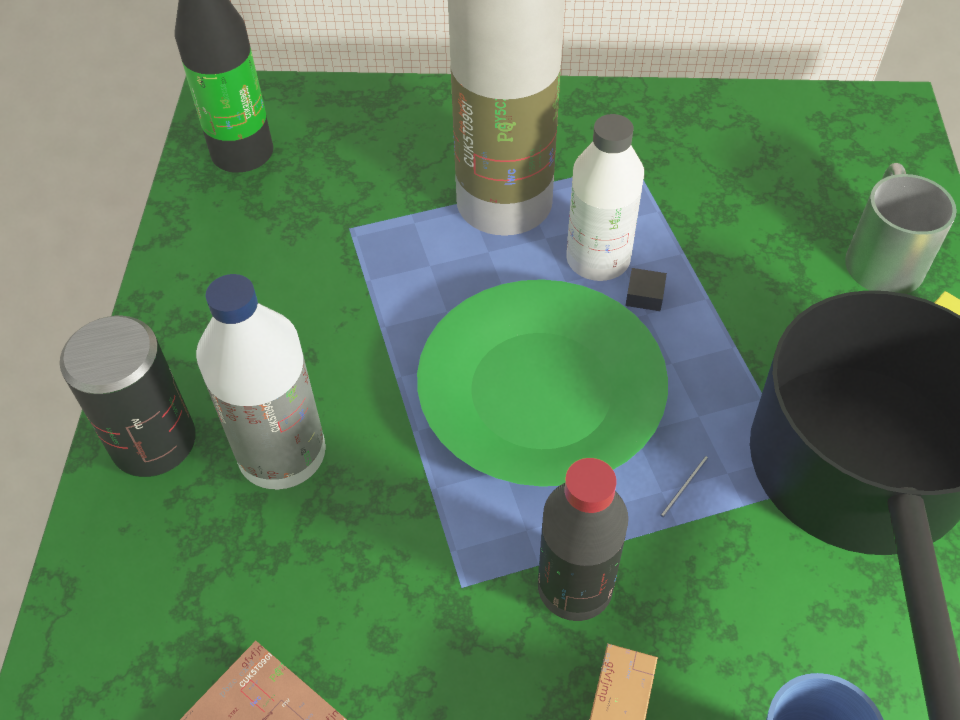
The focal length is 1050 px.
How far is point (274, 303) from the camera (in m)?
0.897
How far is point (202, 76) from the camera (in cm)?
89.9
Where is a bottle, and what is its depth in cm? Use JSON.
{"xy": [260, 386], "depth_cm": 68.5}
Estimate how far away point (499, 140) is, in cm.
84.7
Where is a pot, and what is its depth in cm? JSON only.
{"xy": [881, 430], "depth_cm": 81.0}
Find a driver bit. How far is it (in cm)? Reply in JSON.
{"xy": [684, 486], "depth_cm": 78.6}
